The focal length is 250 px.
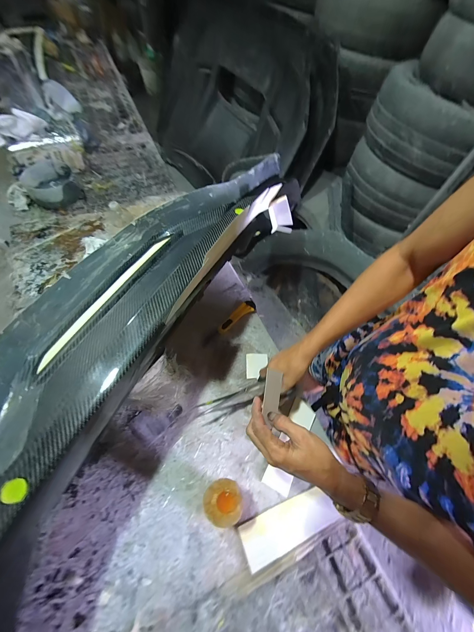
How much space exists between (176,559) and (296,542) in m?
0.22

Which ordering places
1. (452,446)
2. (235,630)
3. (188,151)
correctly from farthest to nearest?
1. (188,151)
2. (235,630)
3. (452,446)

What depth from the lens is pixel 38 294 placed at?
742mm

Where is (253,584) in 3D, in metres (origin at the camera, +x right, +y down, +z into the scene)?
(0.028, 0.470, 0.435)

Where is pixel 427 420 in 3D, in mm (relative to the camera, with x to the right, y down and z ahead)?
(207, 114, 271)

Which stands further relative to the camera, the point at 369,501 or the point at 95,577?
the point at 95,577

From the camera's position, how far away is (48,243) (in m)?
0.84

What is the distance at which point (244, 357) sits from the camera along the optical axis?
68.1 cm

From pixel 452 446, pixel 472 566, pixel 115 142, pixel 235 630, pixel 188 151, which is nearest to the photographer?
pixel 452 446

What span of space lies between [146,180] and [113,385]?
1.06 metres

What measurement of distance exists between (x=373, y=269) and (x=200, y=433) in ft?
1.61

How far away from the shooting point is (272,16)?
4.602 ft

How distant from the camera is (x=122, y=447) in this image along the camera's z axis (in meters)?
0.55

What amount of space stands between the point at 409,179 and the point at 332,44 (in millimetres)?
745

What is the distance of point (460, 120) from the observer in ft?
2.86

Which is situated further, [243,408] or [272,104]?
[272,104]

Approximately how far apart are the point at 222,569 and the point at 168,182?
1.24 meters

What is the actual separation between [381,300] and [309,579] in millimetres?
519

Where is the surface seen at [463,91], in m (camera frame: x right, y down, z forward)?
(0.784, -0.778, 0.860)

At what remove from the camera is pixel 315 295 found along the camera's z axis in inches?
55.34

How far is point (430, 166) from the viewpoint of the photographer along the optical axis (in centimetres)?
100.0

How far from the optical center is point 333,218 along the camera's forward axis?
131.3 centimetres

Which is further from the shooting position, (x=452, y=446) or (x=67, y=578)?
(x=67, y=578)
